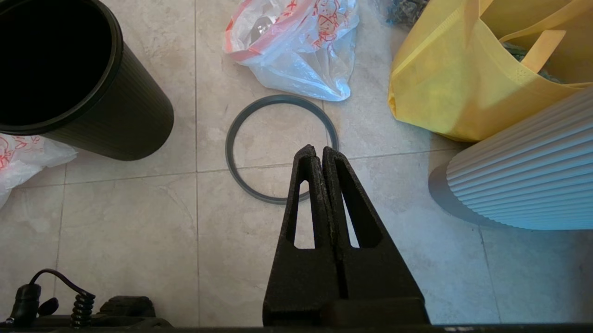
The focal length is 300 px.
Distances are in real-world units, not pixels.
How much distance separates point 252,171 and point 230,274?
0.225 meters

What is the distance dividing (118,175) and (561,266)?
1001 mm

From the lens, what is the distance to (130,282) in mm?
623

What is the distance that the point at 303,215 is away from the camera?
646 mm

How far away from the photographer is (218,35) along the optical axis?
2.427 feet

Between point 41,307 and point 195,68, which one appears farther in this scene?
point 195,68

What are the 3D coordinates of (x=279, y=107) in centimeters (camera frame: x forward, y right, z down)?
(70.8, -4.1, -14.1)

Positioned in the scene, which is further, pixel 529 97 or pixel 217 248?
pixel 217 248

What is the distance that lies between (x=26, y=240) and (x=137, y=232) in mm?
247

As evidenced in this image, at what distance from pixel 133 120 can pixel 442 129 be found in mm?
596

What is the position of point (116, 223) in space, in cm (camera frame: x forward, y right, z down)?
(65.3, -40.0, 12.6)

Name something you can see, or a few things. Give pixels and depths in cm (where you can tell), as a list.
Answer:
- dark-grey rim ring (281, 147)
- full trash bag (296, 41): 57.6 cm
- black bin (69, 78): 61.2 cm

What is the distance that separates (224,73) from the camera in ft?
2.364

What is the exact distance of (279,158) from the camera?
682 mm

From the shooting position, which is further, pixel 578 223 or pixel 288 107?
pixel 288 107

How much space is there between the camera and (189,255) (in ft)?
2.079

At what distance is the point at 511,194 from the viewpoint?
16.26 inches

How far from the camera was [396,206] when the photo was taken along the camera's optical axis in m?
0.651
